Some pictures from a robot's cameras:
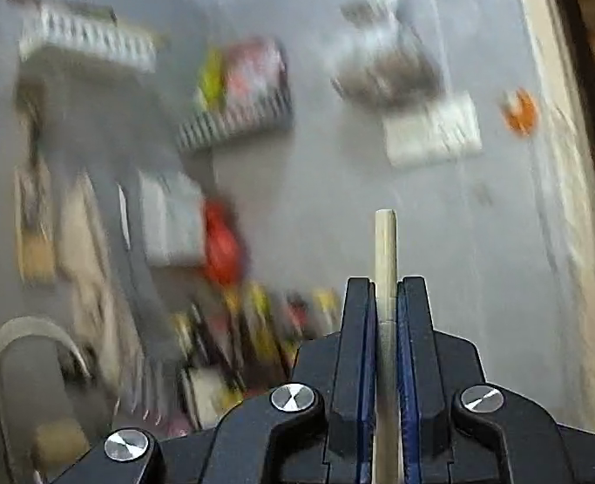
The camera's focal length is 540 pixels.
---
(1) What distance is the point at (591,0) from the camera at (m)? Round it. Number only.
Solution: 1.83
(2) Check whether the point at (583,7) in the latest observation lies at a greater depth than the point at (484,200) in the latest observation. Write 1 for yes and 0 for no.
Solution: 1
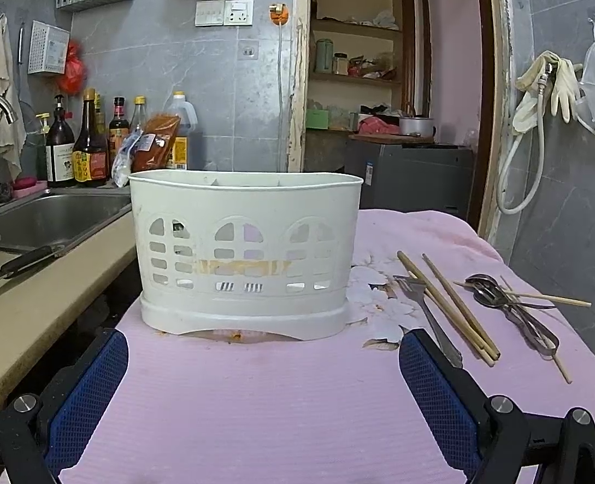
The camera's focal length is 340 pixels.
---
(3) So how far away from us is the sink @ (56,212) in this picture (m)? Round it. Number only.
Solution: 0.69
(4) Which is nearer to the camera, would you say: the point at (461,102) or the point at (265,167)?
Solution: point at (265,167)
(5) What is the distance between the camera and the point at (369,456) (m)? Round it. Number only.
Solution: 0.16
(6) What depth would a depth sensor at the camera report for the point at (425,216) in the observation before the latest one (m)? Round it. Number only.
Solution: 0.91
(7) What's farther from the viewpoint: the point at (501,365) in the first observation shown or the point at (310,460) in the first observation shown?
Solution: point at (501,365) in the first observation shown
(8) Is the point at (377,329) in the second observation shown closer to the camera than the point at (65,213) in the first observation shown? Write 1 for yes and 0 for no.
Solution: 1
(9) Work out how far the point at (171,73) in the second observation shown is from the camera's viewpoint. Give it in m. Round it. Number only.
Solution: 0.86
